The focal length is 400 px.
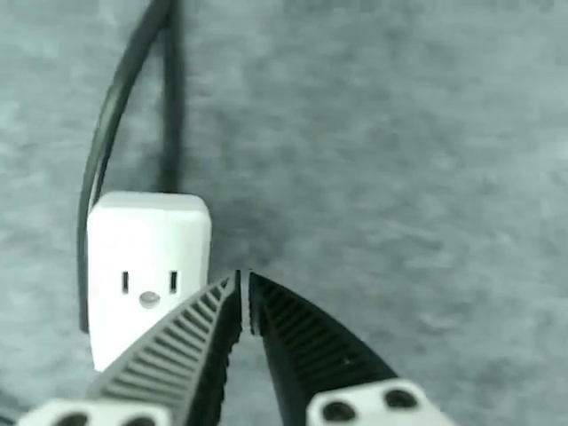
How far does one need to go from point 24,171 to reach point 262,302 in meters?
0.093

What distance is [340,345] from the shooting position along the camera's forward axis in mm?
91

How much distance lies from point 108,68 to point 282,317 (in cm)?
9.0

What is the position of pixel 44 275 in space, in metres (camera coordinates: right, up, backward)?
(-0.086, -0.024, -0.151)

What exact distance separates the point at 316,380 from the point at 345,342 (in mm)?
14

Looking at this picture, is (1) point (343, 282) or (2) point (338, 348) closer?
(2) point (338, 348)

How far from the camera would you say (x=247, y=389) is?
164 mm

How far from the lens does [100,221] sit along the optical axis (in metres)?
0.111

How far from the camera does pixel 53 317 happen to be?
158 millimetres

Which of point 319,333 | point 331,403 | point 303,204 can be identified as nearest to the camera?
point 331,403

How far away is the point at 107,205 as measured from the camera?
111 millimetres

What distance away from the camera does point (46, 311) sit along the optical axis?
0.157 metres

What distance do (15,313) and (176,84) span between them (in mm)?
109

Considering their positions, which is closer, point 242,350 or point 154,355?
point 154,355

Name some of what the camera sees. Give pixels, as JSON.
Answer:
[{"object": "white outlet socket", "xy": [146, 257]}]

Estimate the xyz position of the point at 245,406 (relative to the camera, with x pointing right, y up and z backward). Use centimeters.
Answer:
(-1.2, -8.1, -16.7)

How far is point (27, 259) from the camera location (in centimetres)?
14.9

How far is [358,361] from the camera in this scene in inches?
3.41
